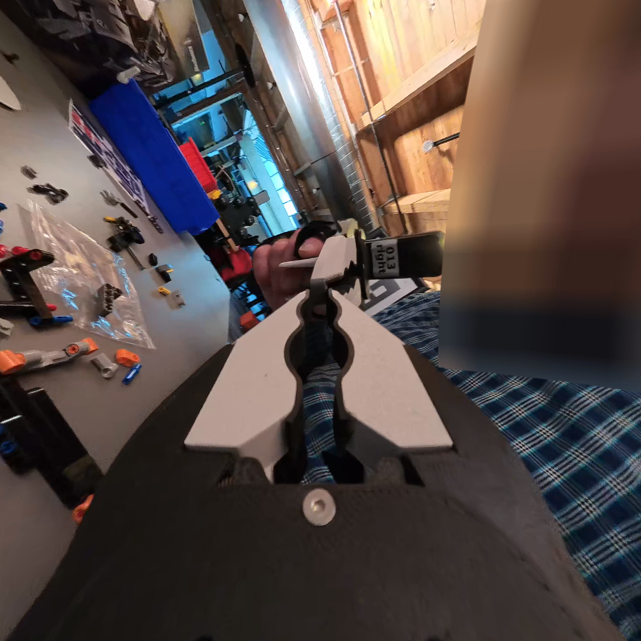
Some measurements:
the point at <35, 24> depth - 15.7 inches
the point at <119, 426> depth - 6.6 inches
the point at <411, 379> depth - 3.2 inches
